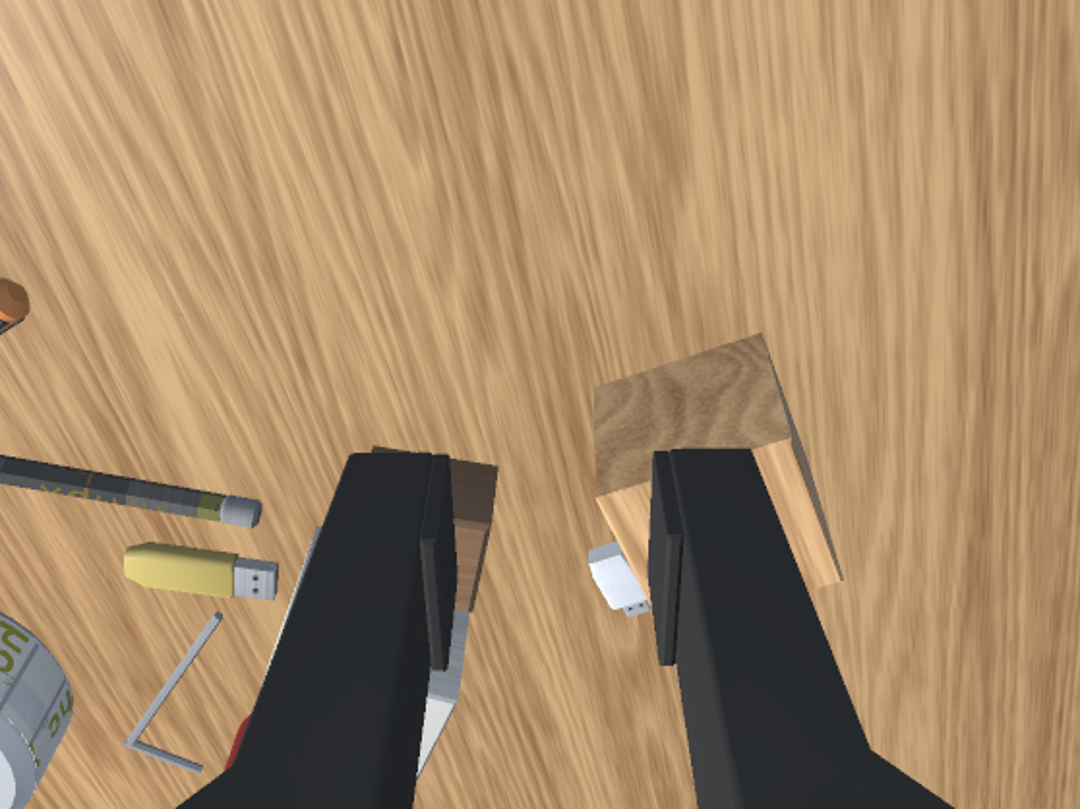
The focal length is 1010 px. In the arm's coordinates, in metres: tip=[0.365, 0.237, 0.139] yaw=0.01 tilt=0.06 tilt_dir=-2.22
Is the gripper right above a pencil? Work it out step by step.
Pencil: pixel (113, 488)
Where the gripper would land: (569, 109)
Error right in the image ≈ -0.127 m
Error up in the image ≈ -0.107 m
Image right, in the arm's axes = (cos(yaw), sin(yaw)) = (cos(0.01), sin(0.01)) = (1.000, 0.010)
Image up, in the arm's axes = (-sin(yaw), cos(yaw)) = (-0.010, 1.000)
Move = error right * image right + error up * image up = -0.127 * (1.000, 0.010) + (-0.107) * (-0.010, 1.000) = (-0.126, -0.108) m
Target = tip + move = (0.365, 0.237) + (-0.126, -0.108) = (0.239, 0.129) m
Length of the move = sqrt((-0.126)^2 + (-0.108)^2) = 0.166 m
Lined up (within 0.02 m)? 0.166 >= 0.02, so no
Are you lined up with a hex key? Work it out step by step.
Hex key: pixel (161, 699)
Where the gripper would land: (569, 109)
Error right in the image ≈ -0.135 m
Error up in the image ≈ -0.200 m
Image right, in the arm's axes = (cos(yaw), sin(yaw)) = (cos(0.01), sin(0.01)) = (1.000, 0.010)
Image up, in the arm's axes = (-sin(yaw), cos(yaw)) = (-0.010, 1.000)
Move = error right * image right + error up * image up = -0.135 * (1.000, 0.010) + (-0.200) * (-0.010, 1.000) = (-0.133, -0.201) m
Target = tip + move = (0.365, 0.237) + (-0.133, -0.201) = (0.232, 0.036) m
Length of the move = sqrt((-0.133)^2 + (-0.201)^2) = 0.241 m
Lined up (within 0.02 m)? 0.241 >= 0.02, so no
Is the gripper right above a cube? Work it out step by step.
Cube: pixel (707, 417)
Where the gripper would land: (569, 109)
Error right in the image ≈ 0.033 m
Error up in the image ≈ -0.065 m
Image right, in the arm's axes = (cos(yaw), sin(yaw)) = (cos(0.01), sin(0.01)) = (1.000, 0.010)
Image up, in the arm's axes = (-sin(yaw), cos(yaw)) = (-0.010, 1.000)
Move = error right * image right + error up * image up = 0.033 * (1.000, 0.010) + (-0.065) * (-0.010, 1.000) = (0.034, -0.065) m
Target = tip + move = (0.365, 0.237) + (0.034, -0.065) = (0.399, 0.172) m
Length of the move = sqrt(0.034^2 + (-0.065)^2) = 0.073 m
Lined up (within 0.02 m)? 0.073 >= 0.02, so no
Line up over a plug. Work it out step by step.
Plug: pixel (618, 579)
Where the gripper would land: (569, 109)
Error right in the image ≈ 0.014 m
Error up in the image ≈ -0.140 m
Image right, in the arm's axes = (cos(yaw), sin(yaw)) = (cos(0.01), sin(0.01)) = (1.000, 0.010)
Image up, in the arm's axes = (-sin(yaw), cos(yaw)) = (-0.010, 1.000)
Move = error right * image right + error up * image up = 0.014 * (1.000, 0.010) + (-0.140) * (-0.010, 1.000) = (0.015, -0.140) m
Target = tip + move = (0.365, 0.237) + (0.015, -0.140) = (0.380, 0.097) m
Length of the move = sqrt(0.015^2 + (-0.140)^2) = 0.141 m
Lined up before the move (within 0.02 m)? 0.141 >= 0.02, so no
